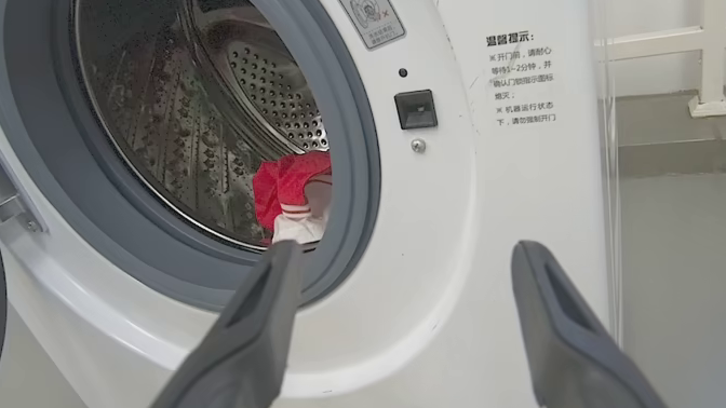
- What depth would a depth sensor at the camera report for the surface at (218, 287)? In inches, please. Digits only.
= 17.9
- How far does the camera sit from the surface at (353, 315)? In inches, please. Digits only.
= 15.8
- In this picture, how far from the camera is the surface at (122, 288)? In inches, please. Digits only.
= 19.5
- The surface at (487, 73) is less than 4 inches from camera, true? Write 1 for yes and 0 for no.
= 0
- Which is nearest the camera out of the surface at (150, 31) and the surface at (589, 272)?
= surface at (589, 272)
- What is the Euclidean distance between the surface at (150, 31) and the surface at (122, 288)? In inches, please. Digits only.
= 11.8
